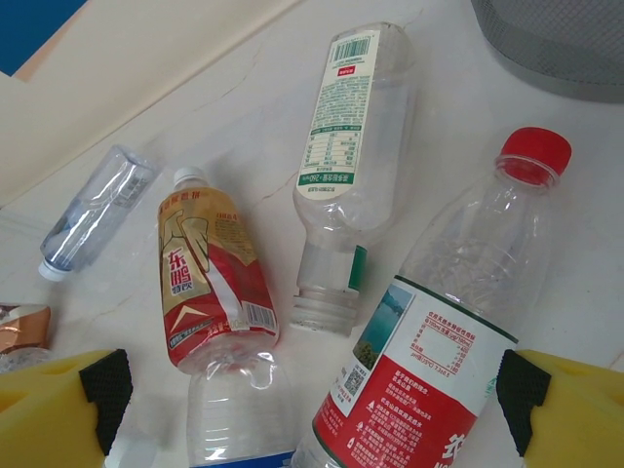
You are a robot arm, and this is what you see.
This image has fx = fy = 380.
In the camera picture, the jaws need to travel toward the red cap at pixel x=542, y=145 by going up.
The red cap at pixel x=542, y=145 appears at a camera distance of 7.4 in.
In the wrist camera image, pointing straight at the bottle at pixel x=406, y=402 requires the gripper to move down.
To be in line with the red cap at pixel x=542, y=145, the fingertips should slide 4.4 in right.
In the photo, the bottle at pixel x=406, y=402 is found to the right of the gripper.
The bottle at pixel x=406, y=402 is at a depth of 6.6 in.
